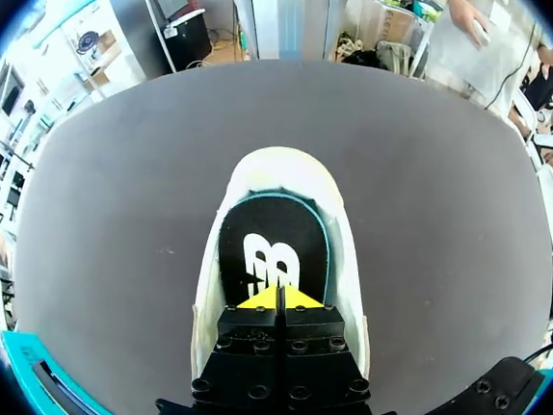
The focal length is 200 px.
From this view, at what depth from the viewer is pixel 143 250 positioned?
193mm

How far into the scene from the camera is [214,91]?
0.28m

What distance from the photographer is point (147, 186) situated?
22.3cm

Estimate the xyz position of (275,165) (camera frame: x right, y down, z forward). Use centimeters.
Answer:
(-0.1, -1.8, 8.7)

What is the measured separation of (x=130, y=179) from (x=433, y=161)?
420 millimetres

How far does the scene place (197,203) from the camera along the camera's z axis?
0.688ft

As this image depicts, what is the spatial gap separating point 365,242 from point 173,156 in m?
0.25

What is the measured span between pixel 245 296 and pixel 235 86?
303mm

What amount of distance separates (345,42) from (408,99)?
2019 mm

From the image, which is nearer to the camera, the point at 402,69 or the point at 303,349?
the point at 303,349

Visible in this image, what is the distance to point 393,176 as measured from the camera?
208 mm

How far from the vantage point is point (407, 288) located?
0.16 metres

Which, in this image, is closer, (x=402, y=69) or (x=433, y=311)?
(x=433, y=311)

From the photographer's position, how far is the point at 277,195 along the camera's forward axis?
9.3 centimetres

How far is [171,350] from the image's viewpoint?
0.502 ft

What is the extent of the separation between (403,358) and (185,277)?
9.52 inches

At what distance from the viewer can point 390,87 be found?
0.27 meters

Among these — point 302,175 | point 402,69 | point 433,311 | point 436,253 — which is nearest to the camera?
point 302,175

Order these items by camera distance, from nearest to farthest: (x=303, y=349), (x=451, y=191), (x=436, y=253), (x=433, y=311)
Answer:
(x=303, y=349) → (x=433, y=311) → (x=436, y=253) → (x=451, y=191)

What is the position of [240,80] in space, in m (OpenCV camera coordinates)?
(-0.061, -0.209, 0.286)

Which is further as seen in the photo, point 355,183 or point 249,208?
point 355,183

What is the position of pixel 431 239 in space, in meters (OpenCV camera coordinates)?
(0.173, 0.036, 0.179)

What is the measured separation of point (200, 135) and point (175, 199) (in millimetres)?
94
